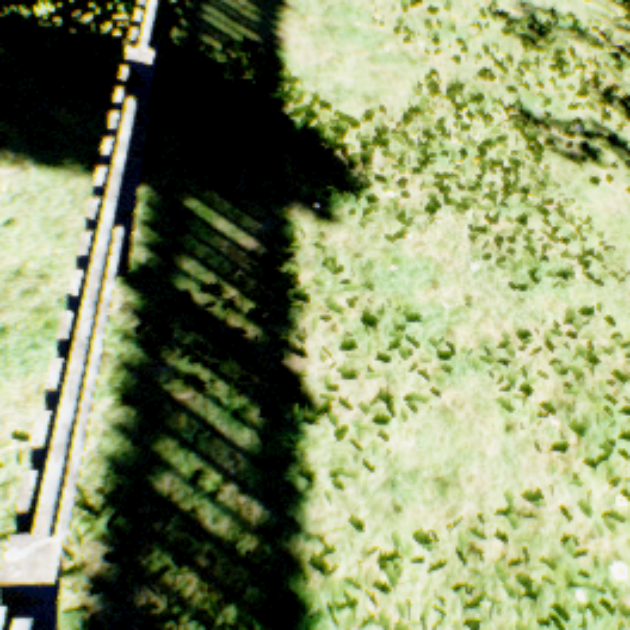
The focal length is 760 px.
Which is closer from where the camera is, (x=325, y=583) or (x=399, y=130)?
(x=325, y=583)

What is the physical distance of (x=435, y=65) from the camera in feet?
25.5

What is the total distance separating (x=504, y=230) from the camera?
5.98 meters

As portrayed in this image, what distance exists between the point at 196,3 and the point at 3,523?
5.33 meters

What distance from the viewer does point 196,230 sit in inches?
203

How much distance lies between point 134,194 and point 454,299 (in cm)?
220

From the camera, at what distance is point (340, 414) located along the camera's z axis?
4341mm

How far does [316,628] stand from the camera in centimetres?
348

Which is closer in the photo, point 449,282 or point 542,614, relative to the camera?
point 542,614

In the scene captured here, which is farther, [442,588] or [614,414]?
[614,414]

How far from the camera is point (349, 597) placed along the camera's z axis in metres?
3.52

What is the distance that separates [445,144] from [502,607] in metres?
4.22

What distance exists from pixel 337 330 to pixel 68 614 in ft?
6.99

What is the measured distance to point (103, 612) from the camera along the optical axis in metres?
3.39

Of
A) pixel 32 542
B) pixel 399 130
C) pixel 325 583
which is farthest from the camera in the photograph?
pixel 399 130

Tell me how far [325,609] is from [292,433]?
964 millimetres

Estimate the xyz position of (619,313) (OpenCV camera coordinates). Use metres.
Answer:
(2.36, -0.01, 5.57)

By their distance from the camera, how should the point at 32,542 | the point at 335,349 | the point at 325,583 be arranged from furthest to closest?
the point at 335,349, the point at 325,583, the point at 32,542

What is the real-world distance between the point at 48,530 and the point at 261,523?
5.27ft

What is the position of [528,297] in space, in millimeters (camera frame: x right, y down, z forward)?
(1601, -136, 5459)

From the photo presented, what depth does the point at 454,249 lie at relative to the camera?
222 inches

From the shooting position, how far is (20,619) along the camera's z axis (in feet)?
7.01

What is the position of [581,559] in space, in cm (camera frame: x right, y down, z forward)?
(146, 133, 398)
